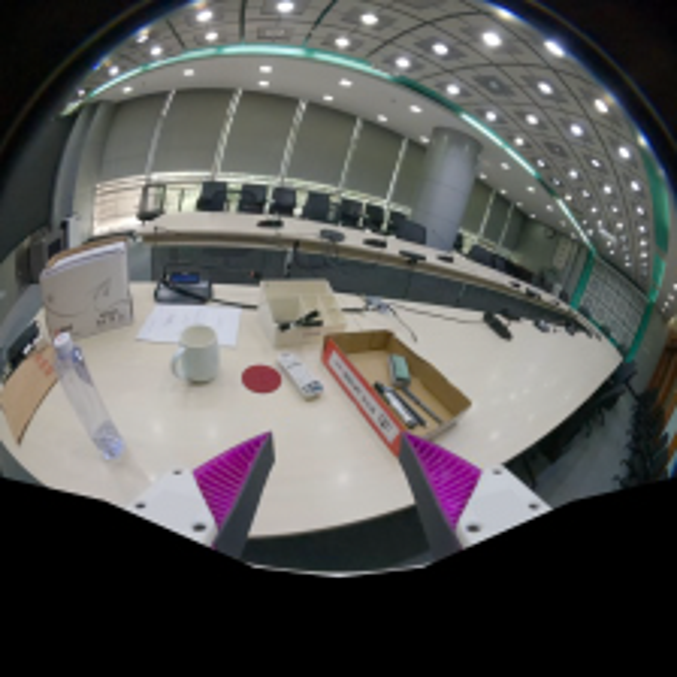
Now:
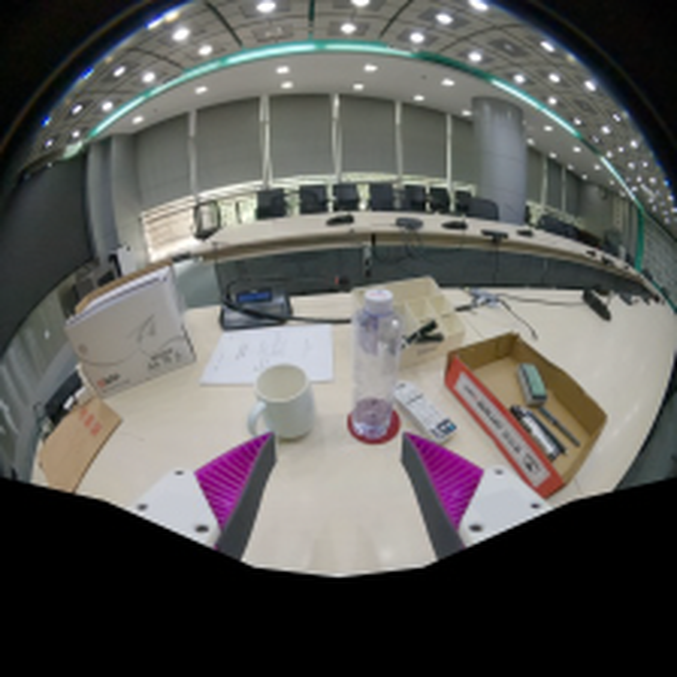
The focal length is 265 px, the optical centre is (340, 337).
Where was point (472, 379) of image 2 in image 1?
[342, 357]
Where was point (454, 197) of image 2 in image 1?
[388, 217]
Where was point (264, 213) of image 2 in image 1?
[204, 204]
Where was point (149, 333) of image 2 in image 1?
[103, 294]
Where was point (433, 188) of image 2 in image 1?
[370, 206]
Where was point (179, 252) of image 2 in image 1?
[122, 229]
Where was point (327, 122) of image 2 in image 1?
[287, 126]
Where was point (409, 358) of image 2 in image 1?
[296, 337]
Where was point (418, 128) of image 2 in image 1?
[372, 146]
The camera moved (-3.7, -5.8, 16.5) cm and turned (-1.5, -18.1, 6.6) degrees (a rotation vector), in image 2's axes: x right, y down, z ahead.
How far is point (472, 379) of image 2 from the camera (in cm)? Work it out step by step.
Same point in image 1: (342, 357)
Lens distortion: too large to triangulate
Estimated depth ≈ 41.3 cm
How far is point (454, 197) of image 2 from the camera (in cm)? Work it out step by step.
Same point in image 1: (388, 217)
Lens distortion: too large to triangulate
Estimated depth ≈ 489.1 cm
